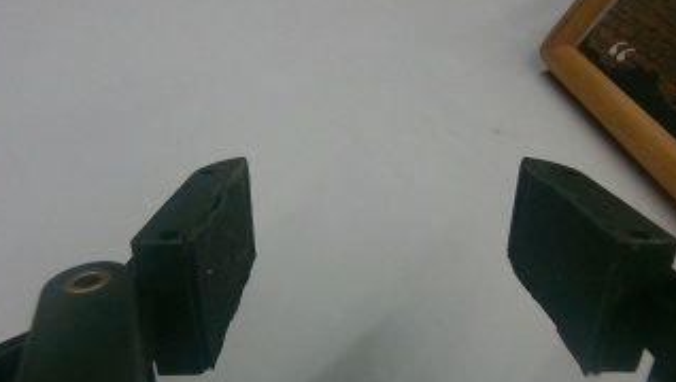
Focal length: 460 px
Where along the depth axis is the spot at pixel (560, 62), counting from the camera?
Estimated at 21.8 cm.

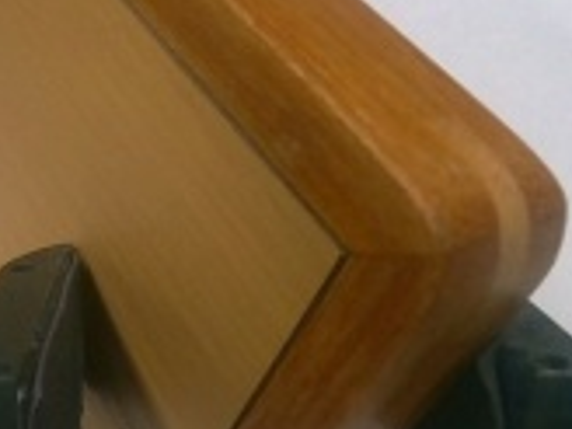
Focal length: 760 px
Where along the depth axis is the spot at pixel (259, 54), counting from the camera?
Estimated at 7.1 cm.

